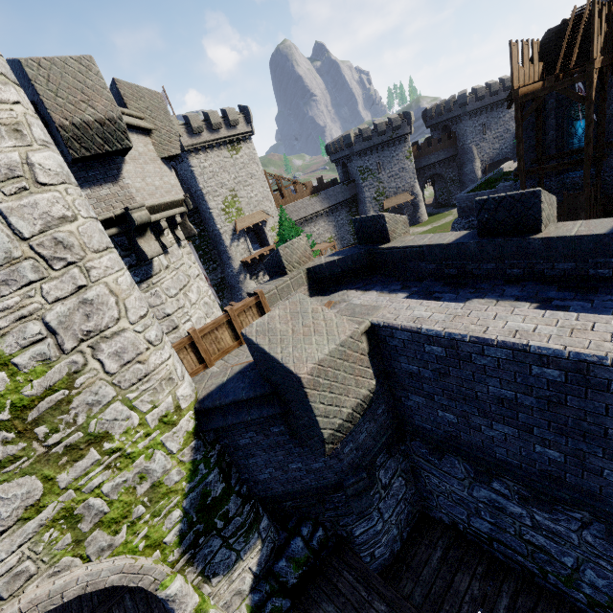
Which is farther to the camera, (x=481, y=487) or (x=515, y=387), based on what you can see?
(x=481, y=487)

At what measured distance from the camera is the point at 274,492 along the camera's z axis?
6137mm

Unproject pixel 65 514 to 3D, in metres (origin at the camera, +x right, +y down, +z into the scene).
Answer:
(-3.19, 2.76, 4.06)

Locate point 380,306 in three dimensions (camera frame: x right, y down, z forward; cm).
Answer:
(153, -1, 630)

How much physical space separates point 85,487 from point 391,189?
54.7 metres

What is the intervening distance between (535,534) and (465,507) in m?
1.48

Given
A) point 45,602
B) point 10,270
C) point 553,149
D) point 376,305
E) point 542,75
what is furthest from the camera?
point 553,149

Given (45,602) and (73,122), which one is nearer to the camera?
(45,602)

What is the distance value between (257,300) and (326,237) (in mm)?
44122

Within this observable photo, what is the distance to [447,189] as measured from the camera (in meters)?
56.7

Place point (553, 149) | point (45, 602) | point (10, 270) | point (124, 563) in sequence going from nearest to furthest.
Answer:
1. point (10, 270)
2. point (45, 602)
3. point (124, 563)
4. point (553, 149)

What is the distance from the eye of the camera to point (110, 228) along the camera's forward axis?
775cm

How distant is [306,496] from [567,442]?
466cm

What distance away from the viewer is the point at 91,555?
4297 millimetres

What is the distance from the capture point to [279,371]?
4.48 m

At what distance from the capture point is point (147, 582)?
471 centimetres

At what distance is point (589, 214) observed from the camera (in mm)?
16781

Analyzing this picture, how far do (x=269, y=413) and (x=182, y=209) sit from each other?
845cm

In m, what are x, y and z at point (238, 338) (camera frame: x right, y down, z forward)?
(-2.01, 0.95, 9.12)

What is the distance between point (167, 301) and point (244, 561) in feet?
22.1

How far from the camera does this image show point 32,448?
12.4ft

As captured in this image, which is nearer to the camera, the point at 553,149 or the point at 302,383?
the point at 302,383

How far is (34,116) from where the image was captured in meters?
3.85
